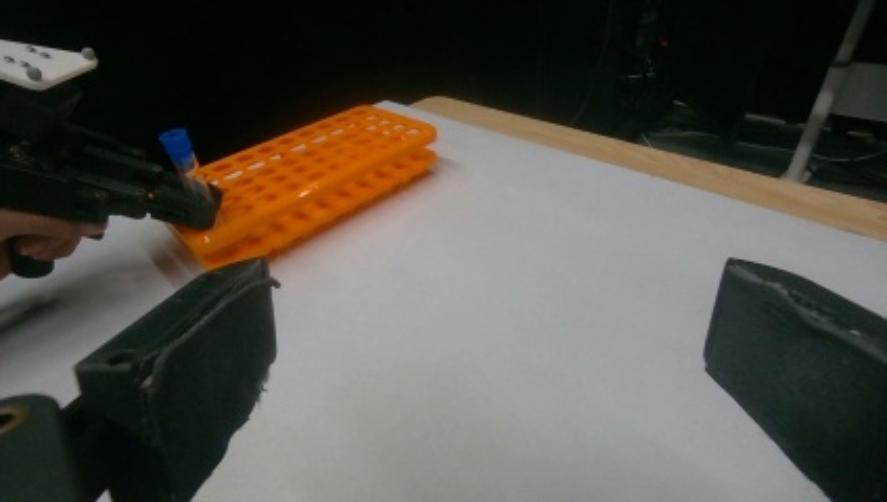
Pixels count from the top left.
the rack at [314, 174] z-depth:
15.4 in
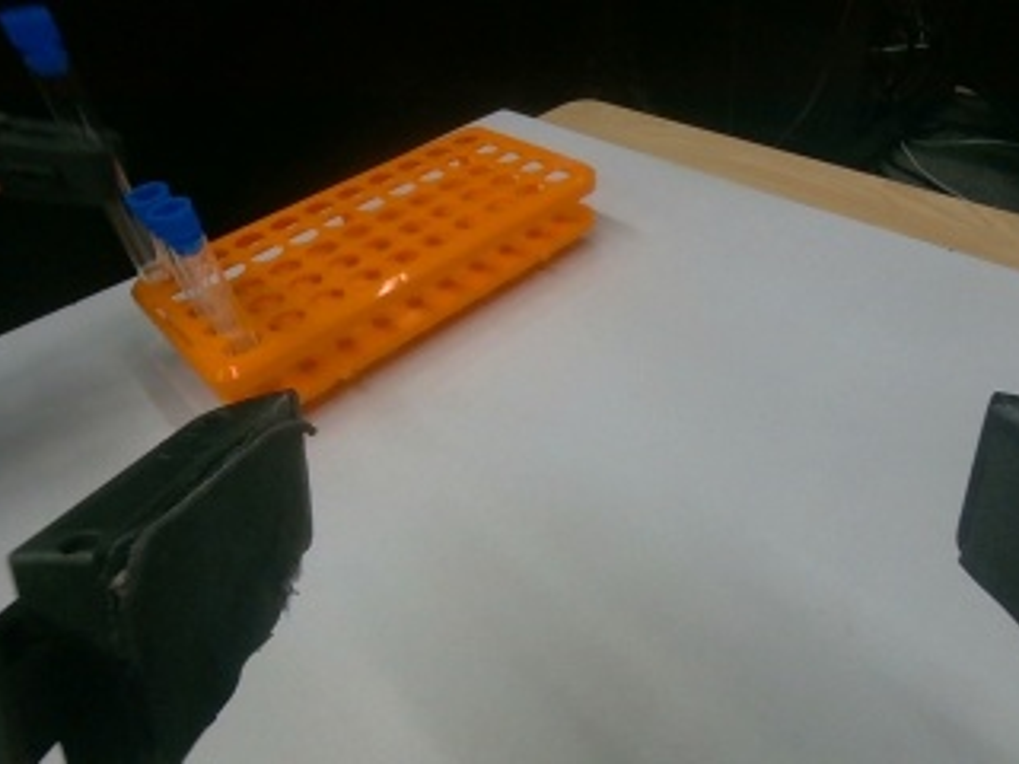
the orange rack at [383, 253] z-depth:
14.4 in
